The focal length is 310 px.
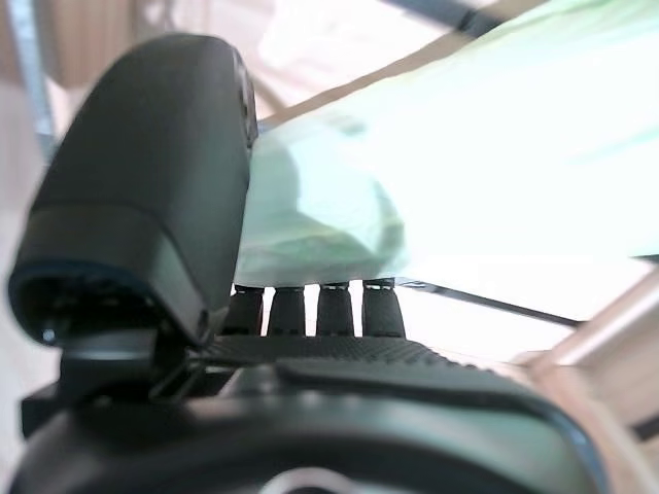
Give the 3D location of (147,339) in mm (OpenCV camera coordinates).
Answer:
(-23, 14, 47)

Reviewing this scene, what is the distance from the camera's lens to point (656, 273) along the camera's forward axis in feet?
0.654

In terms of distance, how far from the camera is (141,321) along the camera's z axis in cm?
4.8

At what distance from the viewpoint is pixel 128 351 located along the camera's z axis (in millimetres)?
46

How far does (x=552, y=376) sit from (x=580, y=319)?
0.052 meters

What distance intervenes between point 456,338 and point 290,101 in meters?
0.221

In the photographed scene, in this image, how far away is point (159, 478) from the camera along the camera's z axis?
3.9 centimetres

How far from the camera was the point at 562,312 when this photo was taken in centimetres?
22.6

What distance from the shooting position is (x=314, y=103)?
0.149m

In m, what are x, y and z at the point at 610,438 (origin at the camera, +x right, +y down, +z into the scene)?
(0.210, 0.130, 0.208)

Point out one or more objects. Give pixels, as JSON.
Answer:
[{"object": "pale green cabbage", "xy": [494, 154]}]

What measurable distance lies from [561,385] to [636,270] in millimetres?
102

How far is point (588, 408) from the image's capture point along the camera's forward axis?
224mm

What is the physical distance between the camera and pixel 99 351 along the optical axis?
0.046 metres

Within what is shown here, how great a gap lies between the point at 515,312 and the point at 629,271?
0.241ft
